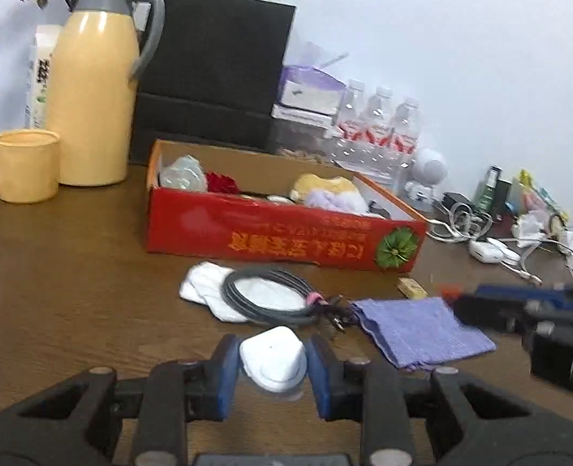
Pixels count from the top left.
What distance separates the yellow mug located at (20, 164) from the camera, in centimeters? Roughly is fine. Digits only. 40
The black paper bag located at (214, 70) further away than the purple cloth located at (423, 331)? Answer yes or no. Yes
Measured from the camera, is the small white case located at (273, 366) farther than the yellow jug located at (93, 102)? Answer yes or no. No
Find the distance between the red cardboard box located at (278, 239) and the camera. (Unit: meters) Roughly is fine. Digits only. 0.42
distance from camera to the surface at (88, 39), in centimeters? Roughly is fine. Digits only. 44
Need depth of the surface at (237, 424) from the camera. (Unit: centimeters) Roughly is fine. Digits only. 23
